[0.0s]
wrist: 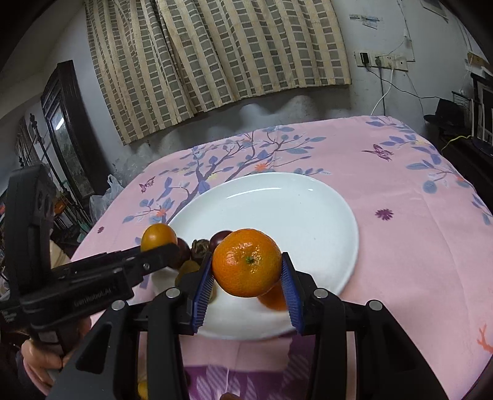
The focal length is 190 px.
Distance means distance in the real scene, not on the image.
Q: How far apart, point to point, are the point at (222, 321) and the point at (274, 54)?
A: 99.6 cm
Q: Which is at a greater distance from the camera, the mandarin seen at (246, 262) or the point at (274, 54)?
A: the point at (274, 54)
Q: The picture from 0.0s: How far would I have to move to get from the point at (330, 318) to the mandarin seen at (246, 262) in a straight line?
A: 5.7 cm
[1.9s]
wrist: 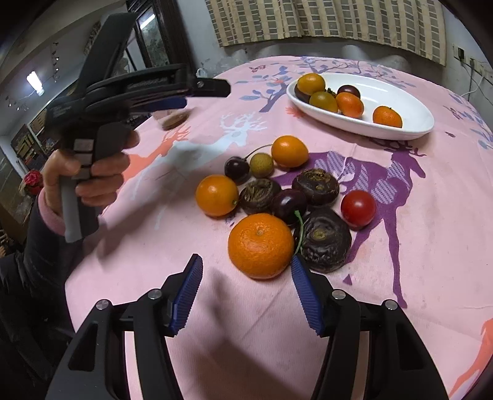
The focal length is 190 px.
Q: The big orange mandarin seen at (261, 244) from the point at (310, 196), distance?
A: 6.3 cm
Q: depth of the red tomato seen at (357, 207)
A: 12.6 cm
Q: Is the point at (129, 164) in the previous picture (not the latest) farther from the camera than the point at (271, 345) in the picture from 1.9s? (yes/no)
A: yes
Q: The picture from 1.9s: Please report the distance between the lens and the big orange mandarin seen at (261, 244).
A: 11.3 cm
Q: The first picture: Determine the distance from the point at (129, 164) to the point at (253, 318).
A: 125.4 cm
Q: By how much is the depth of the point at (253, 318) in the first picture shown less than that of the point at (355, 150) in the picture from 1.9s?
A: 2.7 cm
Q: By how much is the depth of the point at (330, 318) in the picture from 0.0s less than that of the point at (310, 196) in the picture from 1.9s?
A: 8.7 cm
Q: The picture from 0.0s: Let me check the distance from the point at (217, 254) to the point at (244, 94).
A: 95.5 cm
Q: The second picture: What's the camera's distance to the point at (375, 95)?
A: 25.6 cm
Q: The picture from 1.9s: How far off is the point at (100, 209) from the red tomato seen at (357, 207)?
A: 22.6 cm
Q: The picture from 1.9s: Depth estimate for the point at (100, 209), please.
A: 14.4 cm
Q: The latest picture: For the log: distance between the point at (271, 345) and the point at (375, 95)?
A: 41.8 cm
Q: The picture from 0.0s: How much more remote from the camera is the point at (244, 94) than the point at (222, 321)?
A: 68.1 cm
